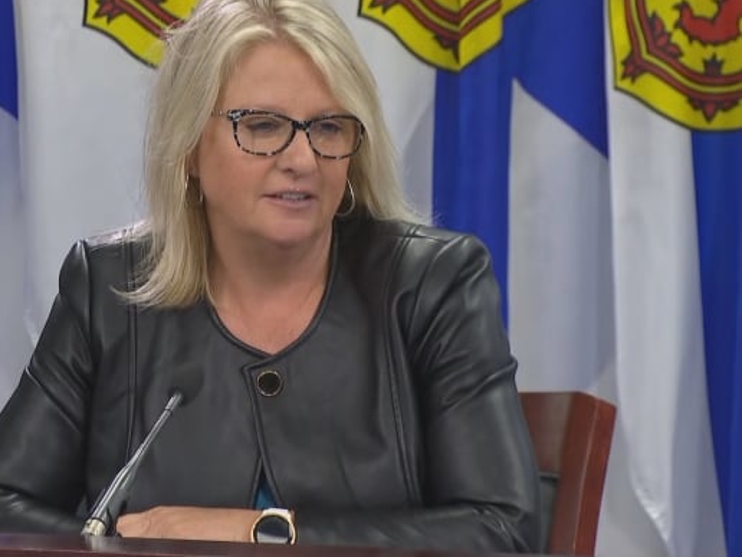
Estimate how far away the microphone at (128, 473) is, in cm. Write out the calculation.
Opposite edges: (172, 392), (92, 536)
True span across the line of sight ≈ 14.2 cm
Span in the image = sqrt((172 - 92)^2 + (536 - 392)^2) = 165 px
Focal length ≈ 6160 px
Distance = focal length * true span / span in the image = 6160 * 14.2 / 165 = 530.1 cm
